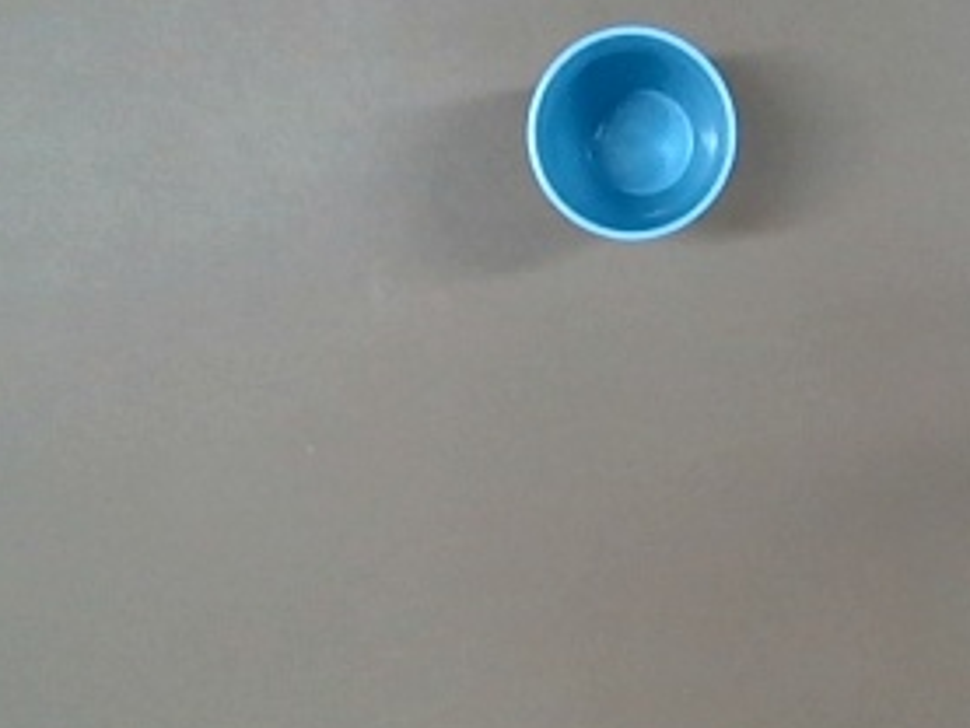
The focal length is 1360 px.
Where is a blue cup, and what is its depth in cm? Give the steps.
Pixel: (635, 127)
Endpoints: (557, 58), (706, 207)
Size in the image = √((706 - 557)² + (207 - 58)²) = 211 px
Real size ≈ 8.0 cm
Distance = focal length · real size / size in the image = 1360 · 8.0 / 211 = 51.6 cm
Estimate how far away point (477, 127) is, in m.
0.605
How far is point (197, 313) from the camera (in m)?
0.612
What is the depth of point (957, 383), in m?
0.620
